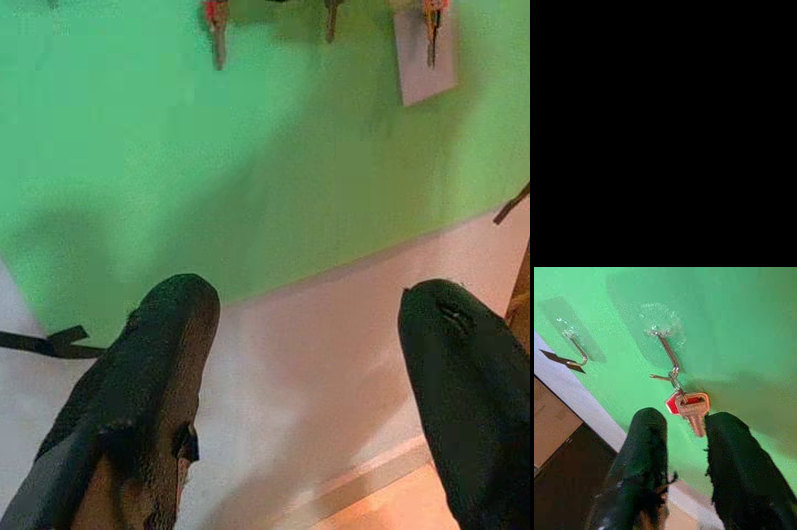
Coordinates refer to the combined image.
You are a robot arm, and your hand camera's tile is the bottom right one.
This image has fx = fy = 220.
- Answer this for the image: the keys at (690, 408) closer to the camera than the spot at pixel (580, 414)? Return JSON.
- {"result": true}
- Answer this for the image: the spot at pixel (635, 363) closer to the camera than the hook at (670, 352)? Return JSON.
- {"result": false}
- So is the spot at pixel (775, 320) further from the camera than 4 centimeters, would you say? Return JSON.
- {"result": true}
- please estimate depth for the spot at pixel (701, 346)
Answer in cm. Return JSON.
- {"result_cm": 9.9}
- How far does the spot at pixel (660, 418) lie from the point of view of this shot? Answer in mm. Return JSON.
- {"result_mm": 93}
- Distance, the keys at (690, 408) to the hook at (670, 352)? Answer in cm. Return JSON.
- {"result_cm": 3.4}
